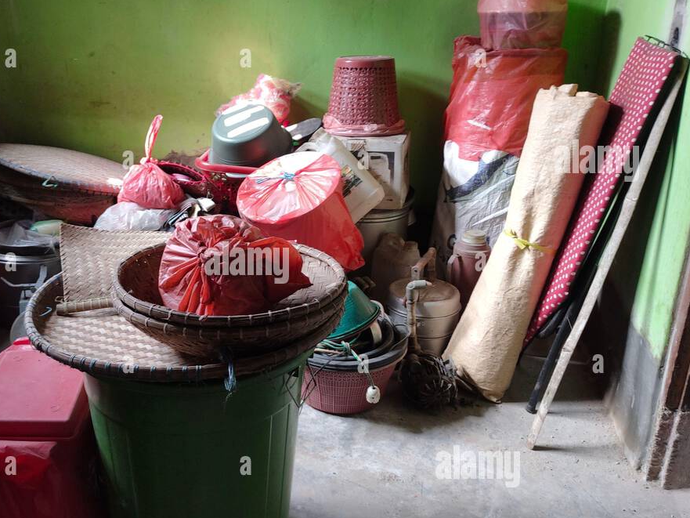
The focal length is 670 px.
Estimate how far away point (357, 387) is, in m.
2.721
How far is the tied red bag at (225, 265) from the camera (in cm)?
149.8
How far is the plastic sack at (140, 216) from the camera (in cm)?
317.4
